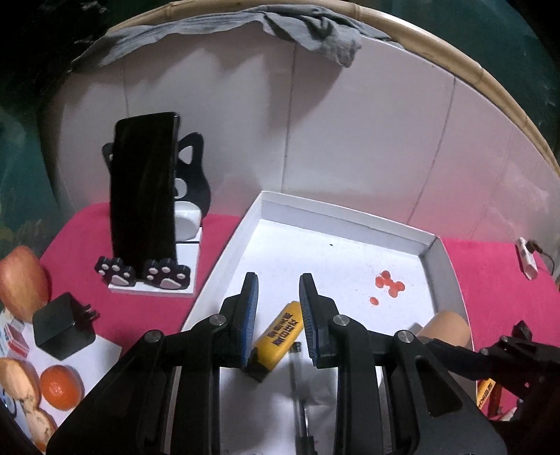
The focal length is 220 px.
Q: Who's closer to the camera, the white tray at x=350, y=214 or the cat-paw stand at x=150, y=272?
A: the cat-paw stand
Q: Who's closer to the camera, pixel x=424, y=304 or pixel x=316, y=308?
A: pixel x=316, y=308
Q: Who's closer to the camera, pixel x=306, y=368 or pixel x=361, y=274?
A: pixel x=306, y=368
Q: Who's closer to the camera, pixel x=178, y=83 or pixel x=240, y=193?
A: pixel x=178, y=83
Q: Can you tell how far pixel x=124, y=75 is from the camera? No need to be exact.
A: roughly 0.15 meters
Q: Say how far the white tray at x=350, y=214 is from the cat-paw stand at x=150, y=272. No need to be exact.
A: roughly 0.22 meters
